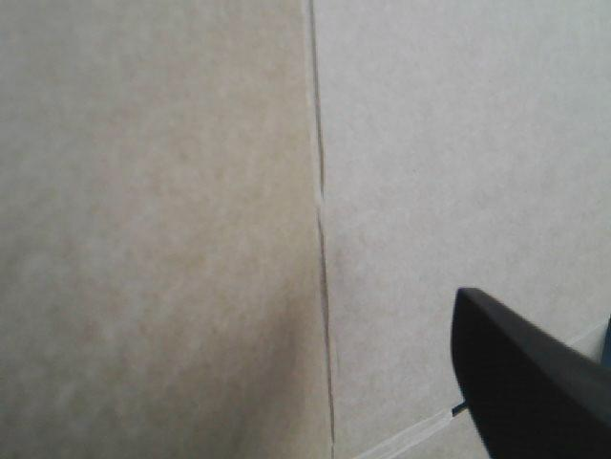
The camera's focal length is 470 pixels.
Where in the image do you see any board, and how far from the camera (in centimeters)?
[458, 144], 16.7 cm
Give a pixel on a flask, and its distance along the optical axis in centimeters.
Not found.
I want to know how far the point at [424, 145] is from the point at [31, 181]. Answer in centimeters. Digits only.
11.5
